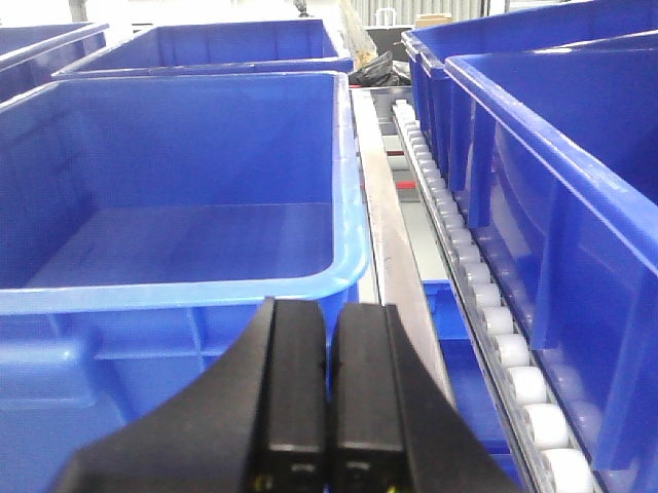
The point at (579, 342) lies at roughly 12.5 inches from the camera.
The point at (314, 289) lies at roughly 7.7 inches from the camera.
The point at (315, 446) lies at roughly 3.0 inches from the camera.
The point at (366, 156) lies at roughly 29.0 inches from the camera.
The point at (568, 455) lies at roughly 12.2 inches from the camera.
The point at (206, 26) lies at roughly 38.6 inches from the camera.
